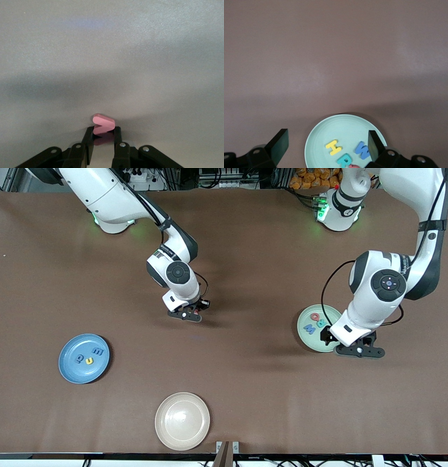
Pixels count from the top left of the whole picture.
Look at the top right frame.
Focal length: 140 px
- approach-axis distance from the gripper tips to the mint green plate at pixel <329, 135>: 17.5 centimeters
